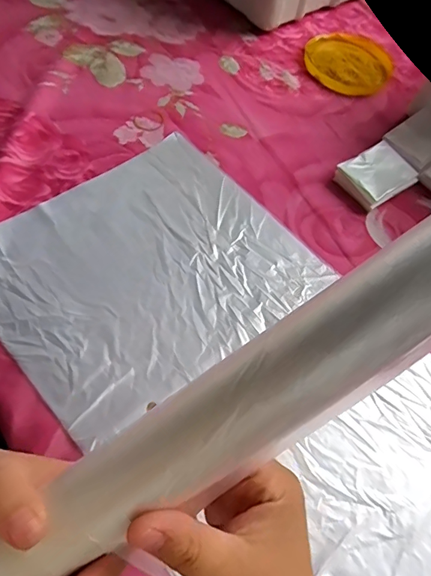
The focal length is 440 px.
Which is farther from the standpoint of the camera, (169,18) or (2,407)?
(169,18)

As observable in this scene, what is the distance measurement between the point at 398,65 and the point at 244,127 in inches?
11.56

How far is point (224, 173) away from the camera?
0.540 m

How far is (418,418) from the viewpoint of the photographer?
408 millimetres

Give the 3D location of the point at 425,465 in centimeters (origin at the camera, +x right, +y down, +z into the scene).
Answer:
(18.2, 15.4, 38.4)

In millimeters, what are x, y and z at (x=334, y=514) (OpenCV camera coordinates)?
(97, 184, 360)

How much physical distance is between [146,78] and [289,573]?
592mm

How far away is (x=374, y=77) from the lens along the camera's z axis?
66.2 centimetres

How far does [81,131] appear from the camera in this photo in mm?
544

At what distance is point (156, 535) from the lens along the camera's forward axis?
0.173 m

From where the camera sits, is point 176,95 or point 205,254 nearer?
point 205,254

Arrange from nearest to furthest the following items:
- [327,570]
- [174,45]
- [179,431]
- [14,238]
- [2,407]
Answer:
[179,431]
[327,570]
[2,407]
[14,238]
[174,45]

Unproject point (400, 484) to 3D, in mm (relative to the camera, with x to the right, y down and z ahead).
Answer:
(156, 166, 374)

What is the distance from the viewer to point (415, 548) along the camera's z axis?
0.351 metres

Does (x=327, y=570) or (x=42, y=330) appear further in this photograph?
(x=42, y=330)

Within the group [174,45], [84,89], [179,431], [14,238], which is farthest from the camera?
[174,45]

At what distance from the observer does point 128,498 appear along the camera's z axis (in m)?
0.183

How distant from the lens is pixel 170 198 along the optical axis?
50.9 cm

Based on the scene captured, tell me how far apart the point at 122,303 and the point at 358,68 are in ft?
1.685

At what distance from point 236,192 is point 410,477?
1.121 feet

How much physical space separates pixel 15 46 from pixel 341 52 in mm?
476

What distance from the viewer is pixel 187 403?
18.6 cm

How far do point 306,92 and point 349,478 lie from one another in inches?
20.06
